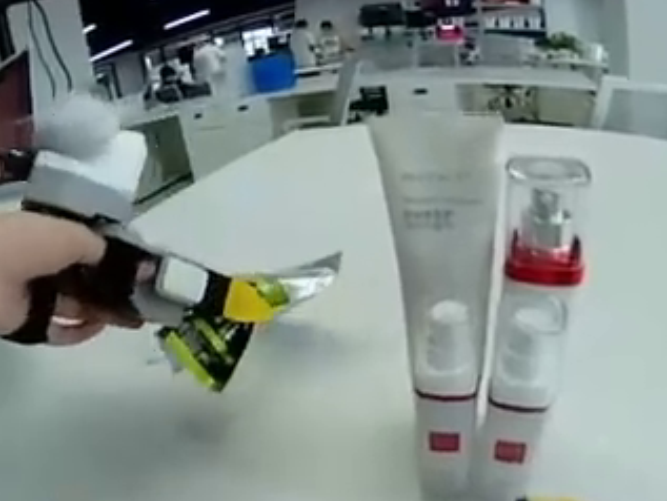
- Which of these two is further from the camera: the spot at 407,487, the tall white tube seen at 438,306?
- The spot at 407,487
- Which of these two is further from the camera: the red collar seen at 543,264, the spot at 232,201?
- The spot at 232,201
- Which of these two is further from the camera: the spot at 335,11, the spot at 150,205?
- The spot at 335,11
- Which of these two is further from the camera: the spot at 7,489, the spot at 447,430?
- The spot at 7,489
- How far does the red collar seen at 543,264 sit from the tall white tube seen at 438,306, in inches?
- 2.0 inches
